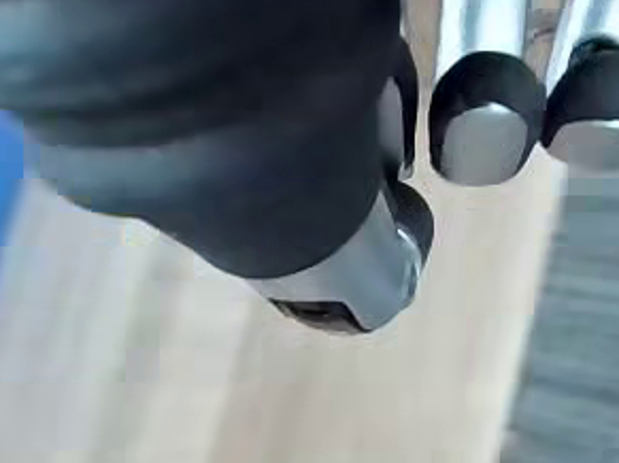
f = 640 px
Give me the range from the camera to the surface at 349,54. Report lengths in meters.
0.068 m
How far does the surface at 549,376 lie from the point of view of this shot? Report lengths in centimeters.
63.0 cm
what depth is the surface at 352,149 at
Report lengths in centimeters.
7.4 cm
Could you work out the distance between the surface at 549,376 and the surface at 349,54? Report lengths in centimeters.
63.4 cm
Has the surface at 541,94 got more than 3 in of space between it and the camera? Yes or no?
Yes
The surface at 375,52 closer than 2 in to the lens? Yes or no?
No
